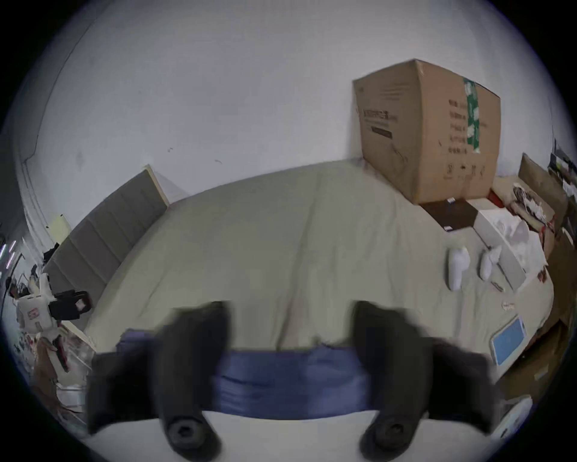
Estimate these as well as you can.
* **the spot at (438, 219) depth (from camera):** 16.4 inches
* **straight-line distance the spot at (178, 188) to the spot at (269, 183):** 30.9 inches
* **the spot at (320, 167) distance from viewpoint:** 36.8 inches
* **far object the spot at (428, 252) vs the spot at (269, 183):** The spot at (269, 183)
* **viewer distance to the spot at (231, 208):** 30.2 inches
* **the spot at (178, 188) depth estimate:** 44.1 inches
